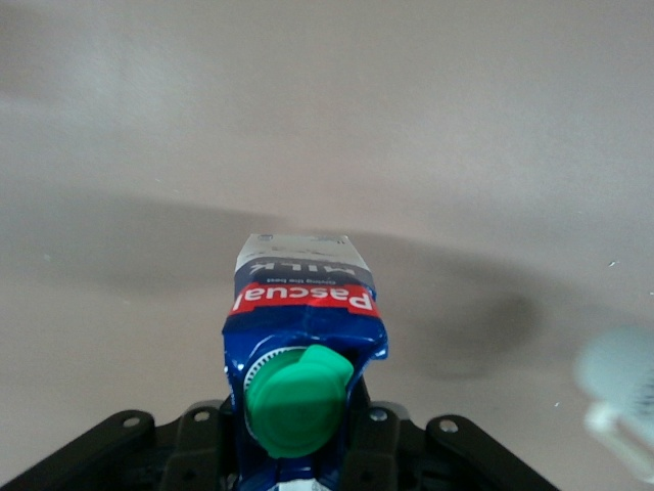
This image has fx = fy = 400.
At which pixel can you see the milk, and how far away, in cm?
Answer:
(300,339), 12.0 cm
